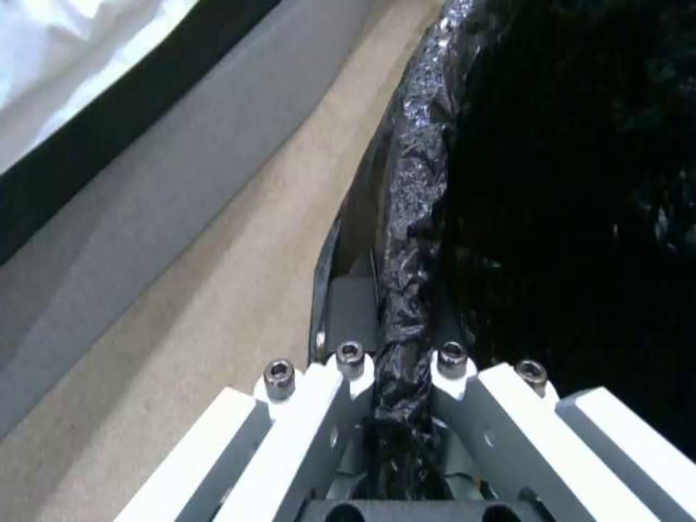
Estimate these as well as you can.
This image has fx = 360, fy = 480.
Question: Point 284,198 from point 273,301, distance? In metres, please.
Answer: ~0.188 metres

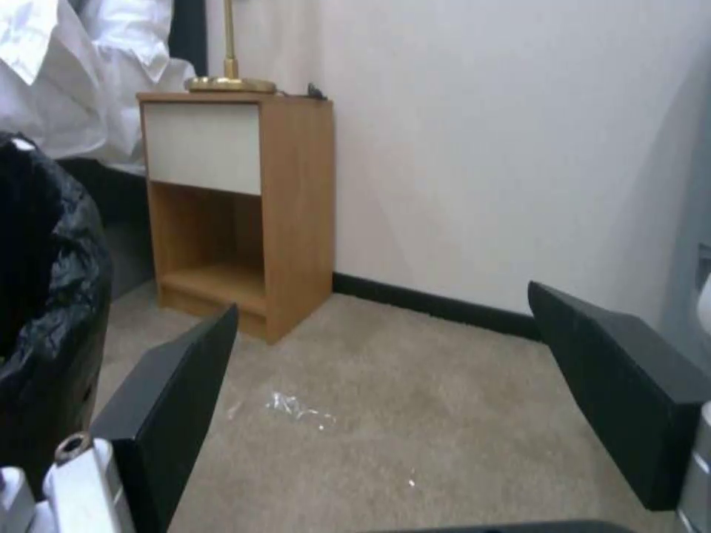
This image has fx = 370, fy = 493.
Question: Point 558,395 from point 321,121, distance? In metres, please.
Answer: ~0.749 metres

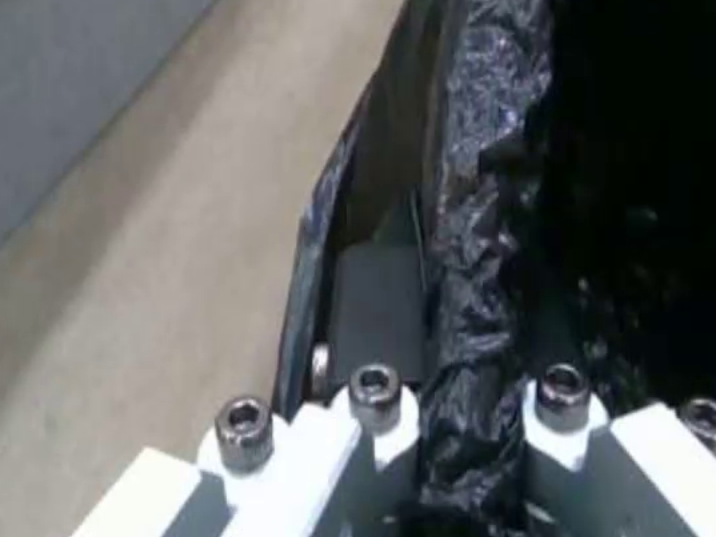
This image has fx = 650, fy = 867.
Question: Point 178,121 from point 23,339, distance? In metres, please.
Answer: ~0.196 metres

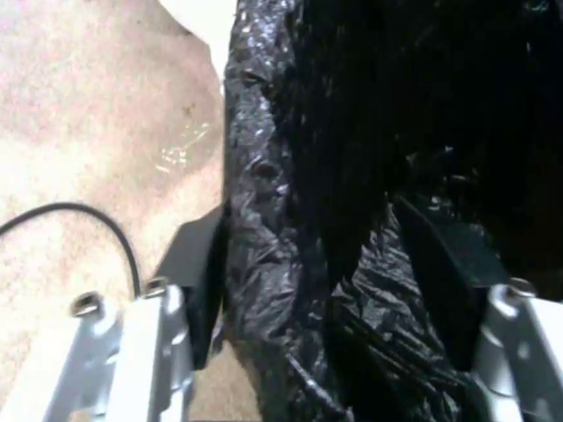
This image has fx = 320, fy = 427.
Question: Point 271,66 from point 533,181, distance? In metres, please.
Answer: ~0.183 metres

